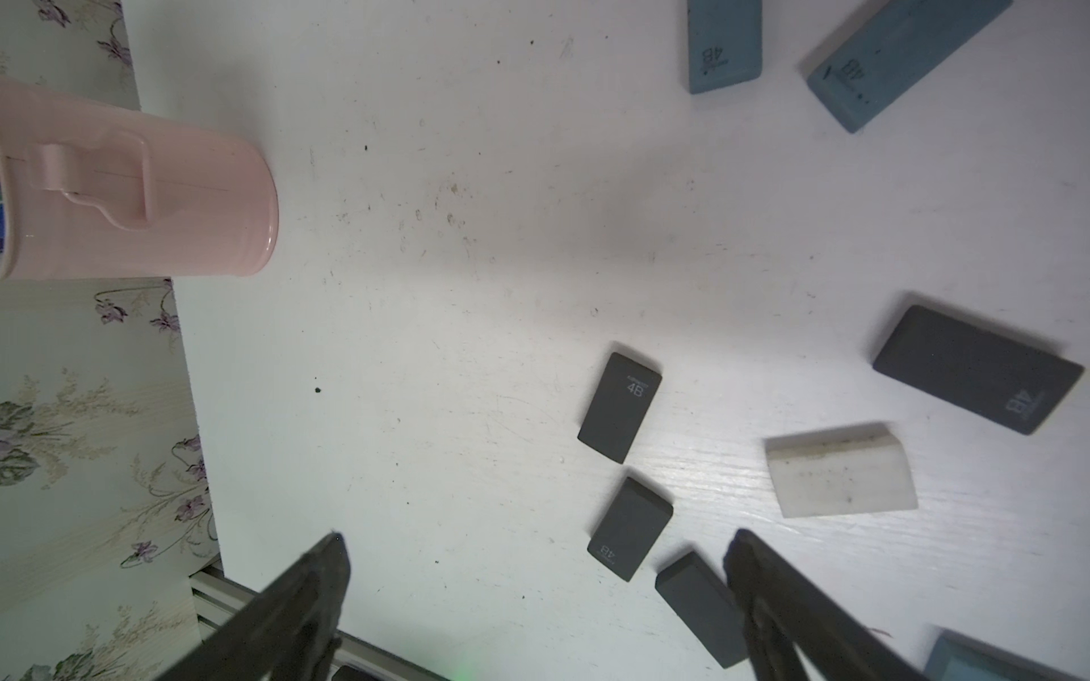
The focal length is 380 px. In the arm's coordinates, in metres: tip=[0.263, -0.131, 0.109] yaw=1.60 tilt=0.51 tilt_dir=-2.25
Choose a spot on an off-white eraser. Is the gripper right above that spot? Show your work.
Off-white eraser: at (830, 478)
Spot straight below the gripper: (616, 421)
Gap right in the image: about 0.084 m
Gap up in the image: about -0.010 m
Image right, in the arm's axes = (cos(yaw), sin(yaw)) = (cos(1.60), sin(1.60)) = (-0.029, 1.000)
Image up, in the arm's axes = (-sin(yaw), cos(yaw)) = (-1.000, -0.029)
Move = gap right * image right + gap up * image up = 0.084 * (-0.029, 1.000) + (-0.010) * (-1.000, -0.029) = (0.008, 0.084) m
Goal = tip + move = (0.263, -0.131) + (0.008, 0.084) = (0.271, -0.047) m
Length of the move = sqrt(0.008^2 + 0.084^2) = 0.084 m
Lined up (within 0.02 m)? 0.084 >= 0.02, so no
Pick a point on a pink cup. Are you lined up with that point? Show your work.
Pink cup: at (134, 194)
Spot straight below the gripper: (616, 421)
Gap right in the image: about -0.232 m
Gap up in the image: about 0.103 m
Image right, in the arm's axes = (cos(yaw), sin(yaw)) = (cos(1.60), sin(1.60)) = (-0.029, 1.000)
Image up, in the arm's axes = (-sin(yaw), cos(yaw)) = (-1.000, -0.029)
Move = gap right * image right + gap up * image up = -0.232 * (-0.029, 1.000) + 0.103 * (-1.000, -0.029) = (-0.096, -0.235) m
Goal = tip + move = (0.263, -0.131) + (-0.096, -0.235) = (0.167, -0.366) m
Length of the move = sqrt((-0.096)^2 + (-0.235)^2) = 0.254 m
Lined up (within 0.02 m)? 0.254 >= 0.02, so no
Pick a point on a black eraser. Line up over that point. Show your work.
Black eraser: at (630, 381)
Spot straight below the gripper: (616, 421)
Gap right in the image: about 0.006 m
Gap up in the image: about 0.018 m
Image right, in the arm's axes = (cos(yaw), sin(yaw)) = (cos(1.60), sin(1.60)) = (-0.029, 1.000)
Image up, in the arm's axes = (-sin(yaw), cos(yaw)) = (-1.000, -0.029)
Move = gap right * image right + gap up * image up = 0.006 * (-0.029, 1.000) + 0.018 * (-1.000, -0.029) = (-0.018, 0.005) m
Goal = tip + move = (0.263, -0.131) + (-0.018, 0.005) = (0.245, -0.126) m
Length of the move = sqrt((-0.018)^2 + 0.005^2) = 0.019 m
Lined up to begin with (within 0.02 m)? 0.019 < 0.02, so yes
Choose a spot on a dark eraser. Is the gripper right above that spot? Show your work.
Dark eraser: at (637, 516)
Spot straight below the gripper: (616, 421)
Gap right in the image: about 0.011 m
Gap up in the image: about -0.044 m
Image right, in the arm's axes = (cos(yaw), sin(yaw)) = (cos(1.60), sin(1.60)) = (-0.029, 1.000)
Image up, in the arm's axes = (-sin(yaw), cos(yaw)) = (-1.000, -0.029)
Move = gap right * image right + gap up * image up = 0.011 * (-0.029, 1.000) + (-0.044) * (-1.000, -0.029) = (0.044, 0.012) m
Goal = tip + move = (0.263, -0.131) + (0.044, 0.012) = (0.307, -0.119) m
Length of the move = sqrt(0.044^2 + 0.012^2) = 0.046 m
Lined up (within 0.02 m)? 0.046 >= 0.02, so no
